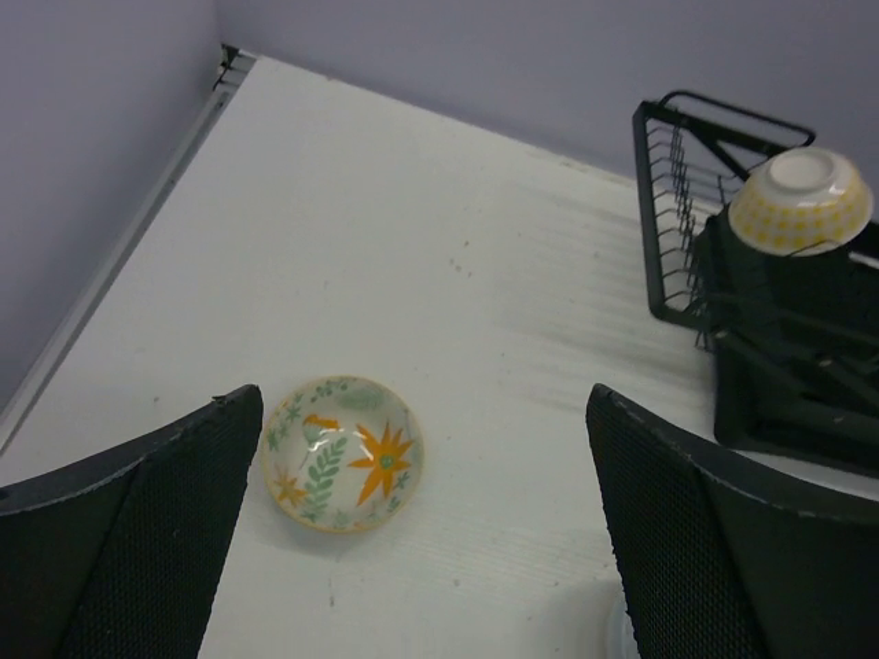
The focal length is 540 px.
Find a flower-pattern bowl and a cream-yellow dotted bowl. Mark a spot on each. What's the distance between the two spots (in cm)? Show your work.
Flower-pattern bowl: pixel (344, 453), depth ≈ 44.8 cm
Cream-yellow dotted bowl: pixel (801, 199), depth ≈ 49.0 cm
Offset in the image plane ≈ 47.1 cm
Depth offset = 49.0 − 44.8 = 4.2 cm
Total distance = √(offset in the image plane² + depth offset²) = √(47.1² + 4.2²) = 47.3 cm
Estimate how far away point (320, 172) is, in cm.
60.5
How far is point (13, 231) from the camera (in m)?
0.409
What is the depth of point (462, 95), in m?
0.689
